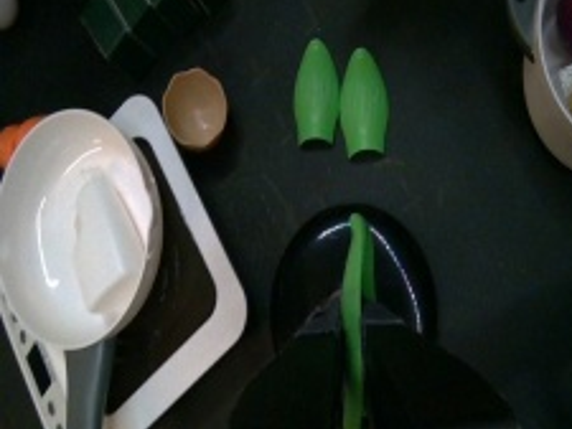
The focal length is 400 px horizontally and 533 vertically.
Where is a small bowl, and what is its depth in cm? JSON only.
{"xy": [194, 105], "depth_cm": 29.5}
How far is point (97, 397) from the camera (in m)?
0.26
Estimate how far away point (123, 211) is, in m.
0.27
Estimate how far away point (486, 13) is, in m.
0.28
